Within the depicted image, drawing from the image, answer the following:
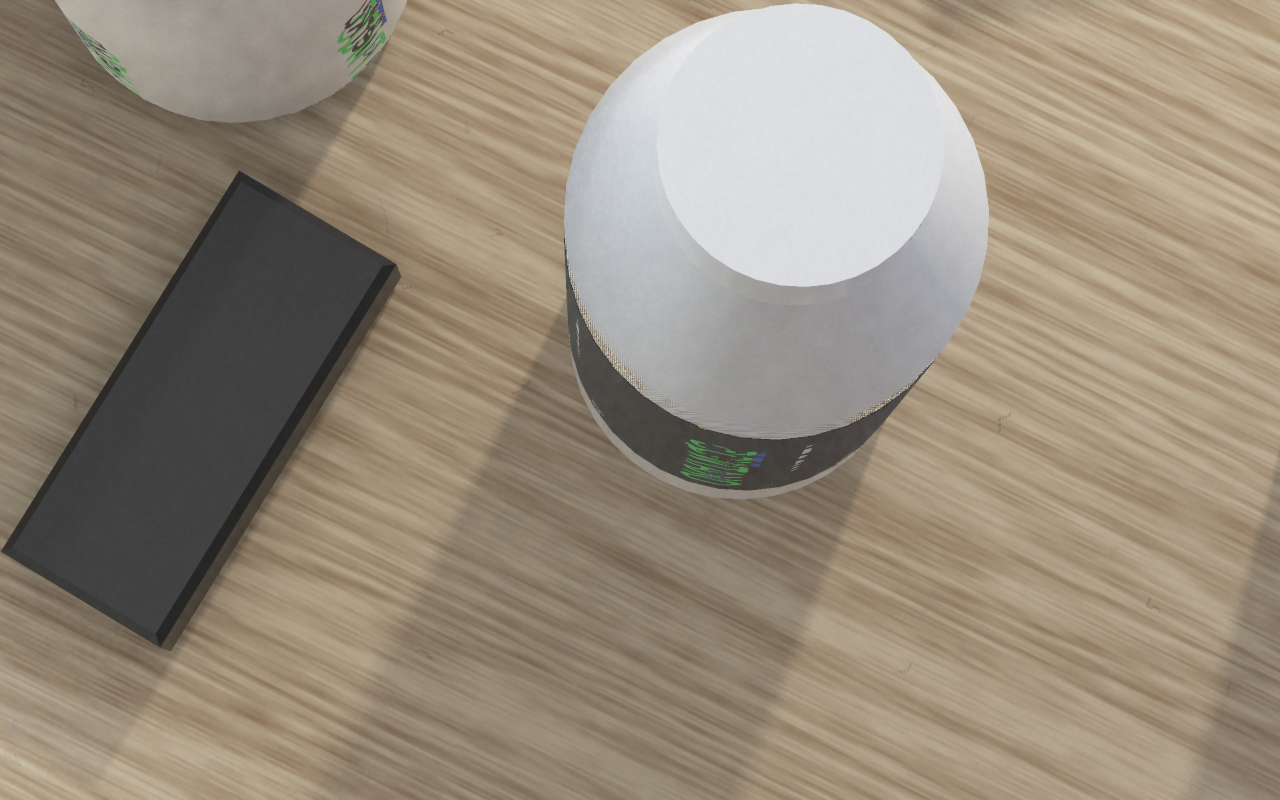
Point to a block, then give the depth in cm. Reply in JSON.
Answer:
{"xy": [203, 411], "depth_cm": 44.1}

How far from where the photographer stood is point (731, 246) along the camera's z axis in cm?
32.2

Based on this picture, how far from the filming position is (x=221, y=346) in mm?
442

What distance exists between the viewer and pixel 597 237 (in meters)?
0.356

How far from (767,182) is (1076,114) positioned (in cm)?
15.1

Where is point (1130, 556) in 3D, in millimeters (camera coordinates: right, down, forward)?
(72, 23, 455)

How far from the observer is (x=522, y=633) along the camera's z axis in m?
0.452

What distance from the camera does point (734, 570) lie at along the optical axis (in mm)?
454

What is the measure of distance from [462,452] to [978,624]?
0.079 m

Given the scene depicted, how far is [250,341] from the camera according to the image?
1.452ft

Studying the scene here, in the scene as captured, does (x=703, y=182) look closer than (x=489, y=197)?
Yes

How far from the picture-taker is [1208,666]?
45.3 cm

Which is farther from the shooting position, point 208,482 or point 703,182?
point 208,482

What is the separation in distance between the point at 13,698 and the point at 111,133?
8.4cm

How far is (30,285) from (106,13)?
0.232ft

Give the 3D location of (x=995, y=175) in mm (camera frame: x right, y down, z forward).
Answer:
(53, -33, 462)

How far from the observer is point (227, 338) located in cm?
44.2
